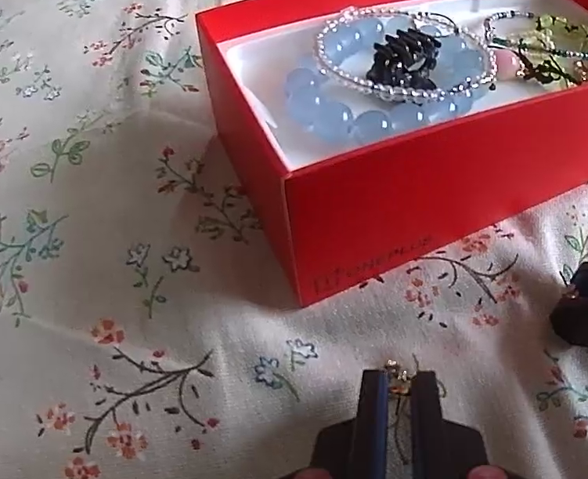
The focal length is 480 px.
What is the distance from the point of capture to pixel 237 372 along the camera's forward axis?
13.4 cm

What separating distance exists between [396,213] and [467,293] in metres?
0.039

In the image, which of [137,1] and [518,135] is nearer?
[518,135]

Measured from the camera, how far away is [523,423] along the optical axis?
0.120 meters

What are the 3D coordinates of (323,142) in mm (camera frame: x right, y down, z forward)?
(8, -28, 136)

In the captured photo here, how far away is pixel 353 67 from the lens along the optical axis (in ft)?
0.509

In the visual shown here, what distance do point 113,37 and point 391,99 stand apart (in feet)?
0.603

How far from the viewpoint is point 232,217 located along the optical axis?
0.165 meters

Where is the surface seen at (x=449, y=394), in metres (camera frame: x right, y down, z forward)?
(0.044, 0.045, 0.128)

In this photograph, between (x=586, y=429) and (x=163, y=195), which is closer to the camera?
(x=586, y=429)

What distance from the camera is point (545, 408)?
0.121 m

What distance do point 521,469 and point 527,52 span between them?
0.149 meters

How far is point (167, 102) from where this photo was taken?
0.663ft

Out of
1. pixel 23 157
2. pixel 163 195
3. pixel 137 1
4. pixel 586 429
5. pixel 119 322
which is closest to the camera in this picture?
pixel 586 429

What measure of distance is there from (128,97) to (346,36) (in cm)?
10.5

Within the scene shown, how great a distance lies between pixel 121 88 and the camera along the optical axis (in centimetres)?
21.2

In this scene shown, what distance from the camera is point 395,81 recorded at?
0.144 m

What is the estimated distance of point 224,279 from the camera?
0.495 ft

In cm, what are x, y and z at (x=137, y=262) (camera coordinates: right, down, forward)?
(-5.3, 0.7, 15.6)

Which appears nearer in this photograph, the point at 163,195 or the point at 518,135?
the point at 518,135

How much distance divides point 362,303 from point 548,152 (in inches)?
3.06

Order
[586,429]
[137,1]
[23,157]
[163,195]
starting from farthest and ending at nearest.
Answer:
[137,1] > [23,157] > [163,195] > [586,429]

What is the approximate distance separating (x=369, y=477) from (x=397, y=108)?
101 millimetres
